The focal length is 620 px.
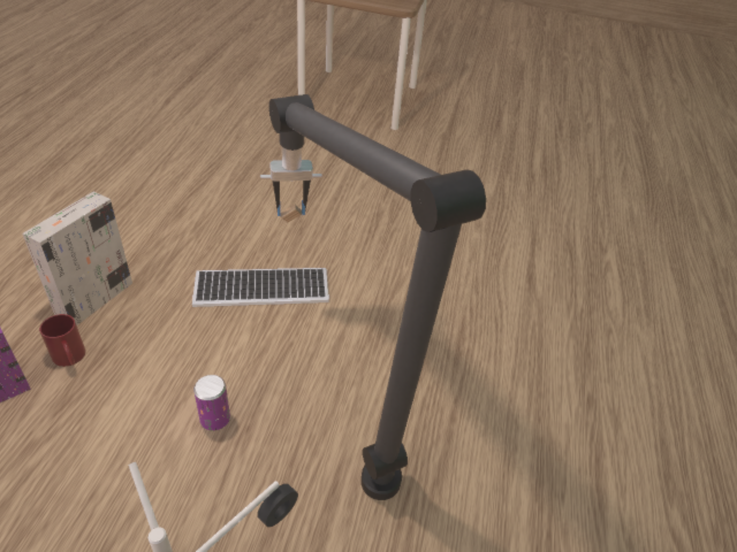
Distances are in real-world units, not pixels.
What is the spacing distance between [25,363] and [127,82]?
4.717ft

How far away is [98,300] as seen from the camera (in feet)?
5.293

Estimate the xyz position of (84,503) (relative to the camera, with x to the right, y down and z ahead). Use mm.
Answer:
(-559, 449, 1251)

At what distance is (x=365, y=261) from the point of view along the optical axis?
1.834 m

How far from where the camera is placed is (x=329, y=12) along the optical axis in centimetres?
255.8

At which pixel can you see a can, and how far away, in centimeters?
(212,403), 131.3 centimeters

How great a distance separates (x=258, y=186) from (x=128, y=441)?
0.978 meters

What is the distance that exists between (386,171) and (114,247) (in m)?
0.998

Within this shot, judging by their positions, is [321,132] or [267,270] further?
[267,270]

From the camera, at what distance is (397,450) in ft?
3.913

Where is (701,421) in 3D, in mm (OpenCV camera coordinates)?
(826, 361, 1486)

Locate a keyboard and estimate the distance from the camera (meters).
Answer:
[260,286], 1.702 meters

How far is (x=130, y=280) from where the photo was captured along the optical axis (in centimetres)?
169.0

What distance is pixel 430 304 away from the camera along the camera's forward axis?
870 mm

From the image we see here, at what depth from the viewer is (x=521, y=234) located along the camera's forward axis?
78.17 inches

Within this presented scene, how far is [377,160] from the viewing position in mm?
872

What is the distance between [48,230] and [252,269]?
1.713 ft

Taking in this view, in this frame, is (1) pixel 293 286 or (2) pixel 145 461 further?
(1) pixel 293 286

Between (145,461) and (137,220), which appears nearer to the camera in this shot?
(145,461)
